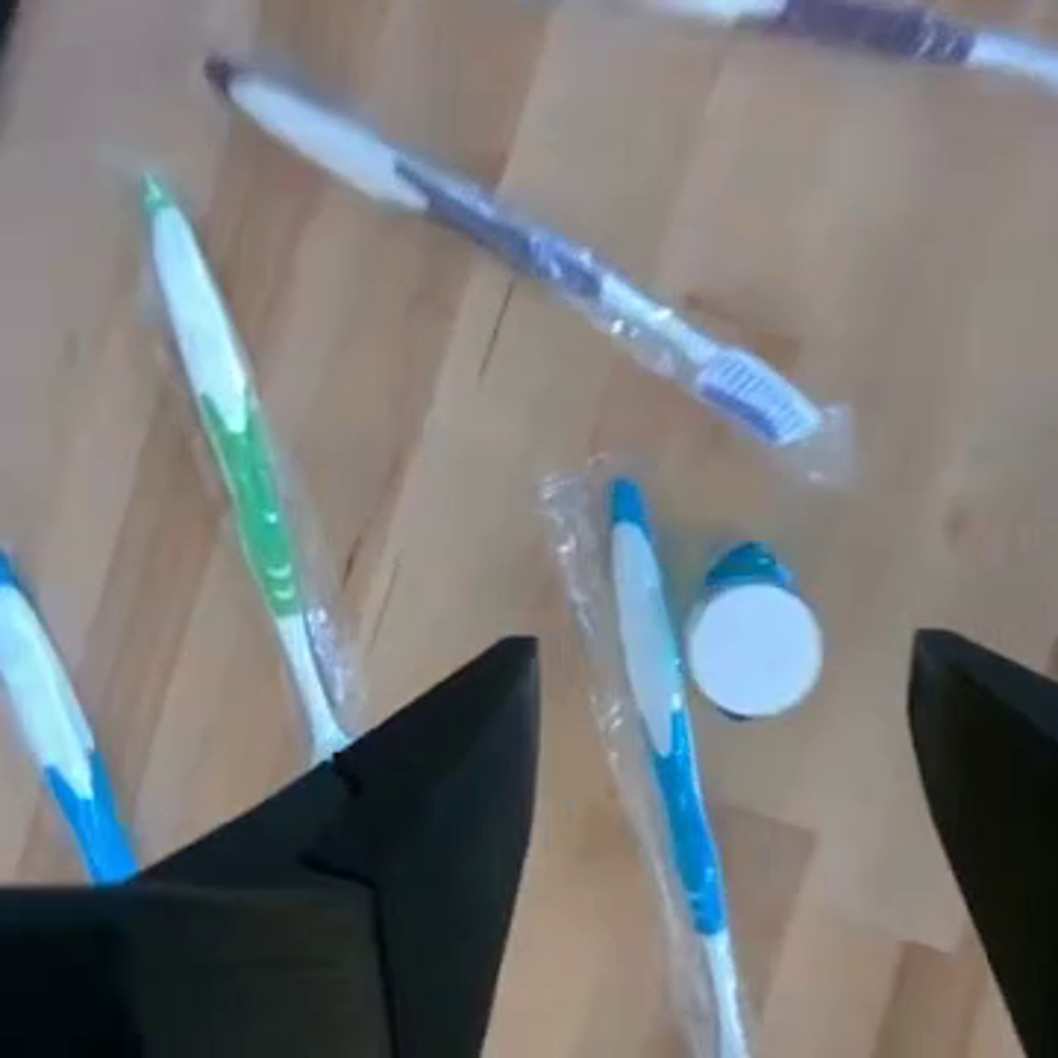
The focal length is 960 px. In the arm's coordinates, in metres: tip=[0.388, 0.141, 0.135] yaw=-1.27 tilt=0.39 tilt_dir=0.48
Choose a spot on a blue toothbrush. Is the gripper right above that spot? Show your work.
Blue toothbrush: at (653, 662)
Spot straight below the gripper: (737, 639)
Error right in the image ≈ -0.020 m
Error up in the image ≈ -0.015 m
Image right, in the arm's axes = (cos(yaw), sin(yaw)) = (cos(-1.27), sin(-1.27)) = (0.296, -0.955)
Image up, in the arm's axes = (-sin(yaw), cos(yaw)) = (0.955, 0.296)
Move = error right × image right + error up × image up = -0.020 × (0.296, -0.955) + (-0.015) × (0.955, 0.296) = (-0.020, 0.015) m
Target = tip + move = (0.388, 0.141) + (-0.020, 0.015) = (0.368, 0.156) m
Distance to move = √((-0.020)² + 0.015²) = 0.025 m
Lined up (within 0.02 m)? 0.025 ≥ 0.02, so no
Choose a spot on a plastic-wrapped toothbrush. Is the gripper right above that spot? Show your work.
Plastic-wrapped toothbrush: at (727, 377)
Spot straight below the gripper: (737, 639)
Error right in the image ≈ -0.001 m
Error up in the image ≈ 0.057 m
Image right, in the arm's axes = (cos(yaw), sin(yaw)) = (cos(-1.27), sin(-1.27)) = (0.296, -0.955)
Image up, in the arm's axes = (-sin(yaw), cos(yaw)) = (0.955, 0.296)
Move = error right × image right + error up × image up = -0.001 × (0.296, -0.955) + 0.057 × (0.955, 0.296) = (0.054, 0.018) m
Target = tip + move = (0.388, 0.141) + (0.054, 0.018) = (0.442, 0.159) m
Distance to move = √(0.054² + 0.018²) = 0.057 m
Lined up (within 0.02 m)? 0.057 ≥ 0.02, so no
